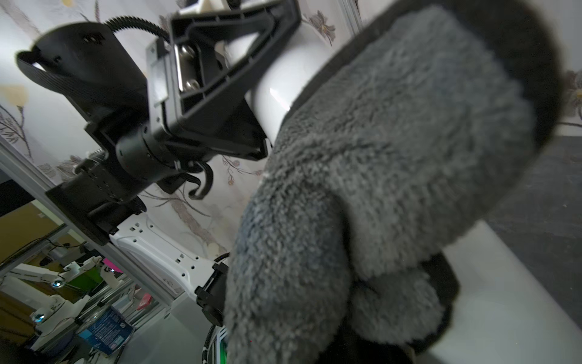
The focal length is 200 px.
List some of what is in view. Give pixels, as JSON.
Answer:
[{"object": "grey fluffy cloth", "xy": [378, 157]}]

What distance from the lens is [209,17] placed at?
10.2cm

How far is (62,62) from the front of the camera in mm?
137

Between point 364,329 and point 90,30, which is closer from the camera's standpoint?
point 364,329

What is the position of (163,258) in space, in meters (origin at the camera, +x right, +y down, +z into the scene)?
(-0.243, 0.141, 0.377)

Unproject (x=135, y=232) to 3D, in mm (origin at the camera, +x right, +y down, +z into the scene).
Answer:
(-290, 94, 370)

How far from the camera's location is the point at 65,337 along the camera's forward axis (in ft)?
2.763

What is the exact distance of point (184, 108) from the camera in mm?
100

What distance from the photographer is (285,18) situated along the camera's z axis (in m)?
0.092

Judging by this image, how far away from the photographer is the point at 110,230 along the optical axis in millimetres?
348

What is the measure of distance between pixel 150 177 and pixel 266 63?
6.09 inches

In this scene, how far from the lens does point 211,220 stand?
715 millimetres

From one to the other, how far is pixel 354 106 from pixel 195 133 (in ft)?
0.291

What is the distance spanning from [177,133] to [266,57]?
0.058 metres

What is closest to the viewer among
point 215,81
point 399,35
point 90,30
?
point 399,35

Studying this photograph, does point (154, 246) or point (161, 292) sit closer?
point (154, 246)

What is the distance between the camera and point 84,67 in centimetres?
14.4

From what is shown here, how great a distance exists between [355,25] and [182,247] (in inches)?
32.99
